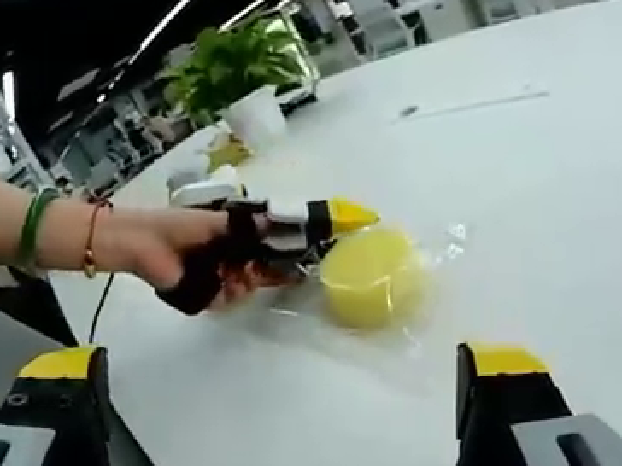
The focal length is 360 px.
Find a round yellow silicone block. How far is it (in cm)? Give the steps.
Pixel: (375, 275)
Opposite edges: (327, 293), (424, 263)
Apparent size = √((424 - 327)² + (293 - 263)²) = 102 px
Real size ≈ 7.3 cm
Depth = focal length · real size / apparent size = 360 · 7.3 / 102 = 25.8 cm
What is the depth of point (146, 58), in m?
5.179
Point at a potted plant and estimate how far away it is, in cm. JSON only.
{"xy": [231, 77], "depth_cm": 82.8}
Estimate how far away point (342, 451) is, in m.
0.168
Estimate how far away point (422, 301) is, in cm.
24.0
